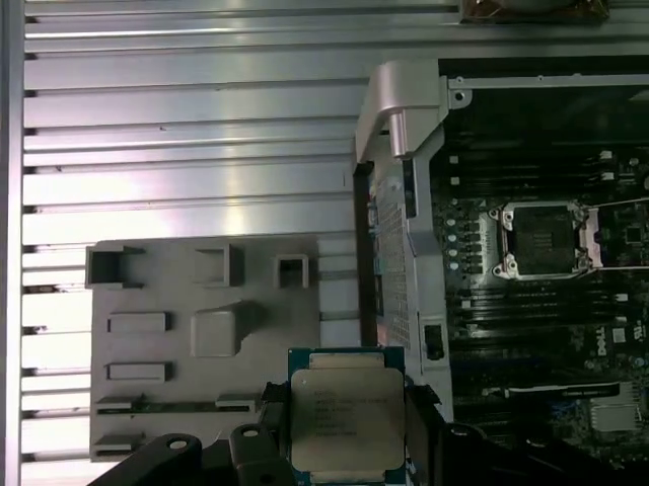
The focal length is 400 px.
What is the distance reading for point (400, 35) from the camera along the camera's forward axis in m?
0.419

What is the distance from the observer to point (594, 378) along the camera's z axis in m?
0.319

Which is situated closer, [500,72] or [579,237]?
[500,72]

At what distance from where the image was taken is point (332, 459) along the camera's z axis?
0.472ft

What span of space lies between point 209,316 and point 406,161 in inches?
6.16

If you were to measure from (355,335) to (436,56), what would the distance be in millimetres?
301

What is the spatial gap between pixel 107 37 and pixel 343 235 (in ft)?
1.042

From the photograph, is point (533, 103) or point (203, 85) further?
point (203, 85)

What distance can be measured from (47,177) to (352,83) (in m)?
0.323

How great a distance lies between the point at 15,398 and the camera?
381 millimetres

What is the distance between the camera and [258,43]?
0.414 meters

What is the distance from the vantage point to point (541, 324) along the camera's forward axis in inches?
14.96

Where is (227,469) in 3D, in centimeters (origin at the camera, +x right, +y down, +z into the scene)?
(-2.4, 5.4, 9.8)

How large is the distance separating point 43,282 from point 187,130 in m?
0.207

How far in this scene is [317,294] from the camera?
0.391 meters

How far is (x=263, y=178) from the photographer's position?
15.88 inches

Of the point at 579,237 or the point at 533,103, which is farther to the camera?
the point at 579,237

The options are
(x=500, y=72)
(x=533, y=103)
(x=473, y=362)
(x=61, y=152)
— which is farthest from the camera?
(x=61, y=152)

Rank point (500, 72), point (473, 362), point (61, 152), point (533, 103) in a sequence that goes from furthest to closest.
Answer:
1. point (61, 152)
2. point (473, 362)
3. point (533, 103)
4. point (500, 72)

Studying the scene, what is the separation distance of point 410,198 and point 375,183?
108 mm

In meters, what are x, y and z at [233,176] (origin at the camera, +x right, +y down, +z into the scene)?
(-0.091, -0.072, 0.402)

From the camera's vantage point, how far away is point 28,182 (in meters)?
0.396

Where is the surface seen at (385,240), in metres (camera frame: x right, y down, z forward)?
(0.049, -0.006, 0.319)
